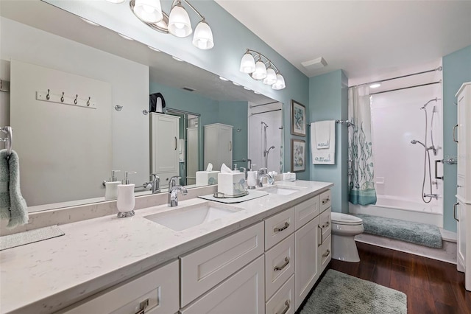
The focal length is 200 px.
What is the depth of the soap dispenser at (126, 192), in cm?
93.7
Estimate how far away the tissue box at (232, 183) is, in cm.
139.6
